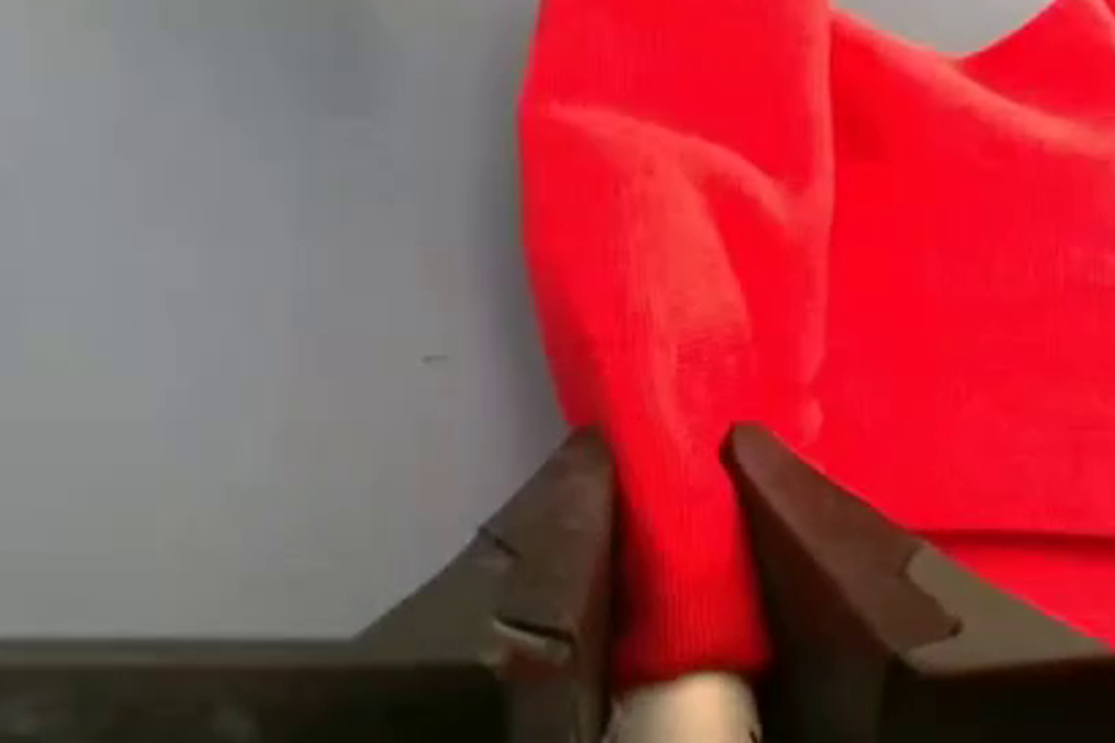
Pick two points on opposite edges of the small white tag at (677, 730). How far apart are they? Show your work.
Actual size: about 1.4 cm
Edge pixels: (611, 730), (760, 730)
Apparent size = 760 - 611 = 149 px
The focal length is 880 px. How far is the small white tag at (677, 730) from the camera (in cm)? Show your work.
Depth = focal length * actual size / apparent size = 880 * 1.4 / 149 = 8.3 cm
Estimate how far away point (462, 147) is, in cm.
13.6
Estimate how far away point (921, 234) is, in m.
0.13
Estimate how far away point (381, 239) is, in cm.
12.6
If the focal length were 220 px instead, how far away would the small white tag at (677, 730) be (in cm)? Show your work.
Depth = focal length * actual size / apparent size = 220 * 1.4 / 149 = 2.1 cm
